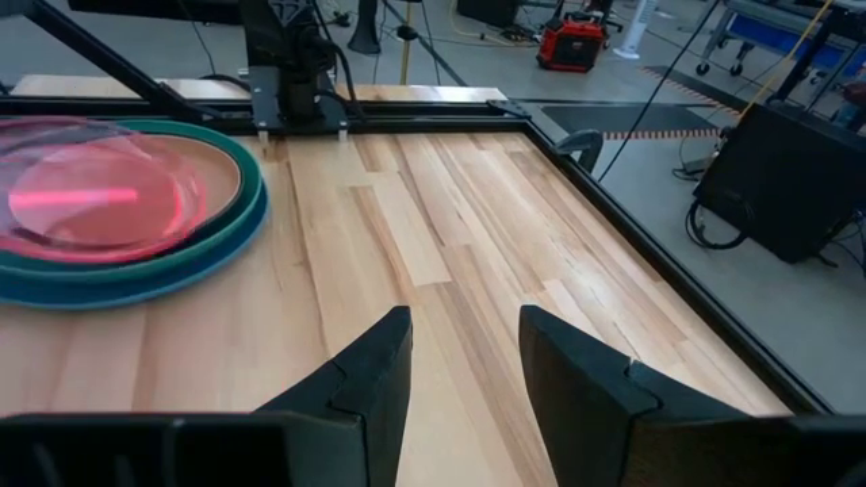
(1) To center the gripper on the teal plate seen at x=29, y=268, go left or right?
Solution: Confirmed: left.
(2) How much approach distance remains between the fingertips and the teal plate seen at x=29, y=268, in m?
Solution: 0.207 meters along the approach axis.
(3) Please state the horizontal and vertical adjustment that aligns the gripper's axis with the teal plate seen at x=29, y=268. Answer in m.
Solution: Go 0.317 meters left and 0.076 meters down.
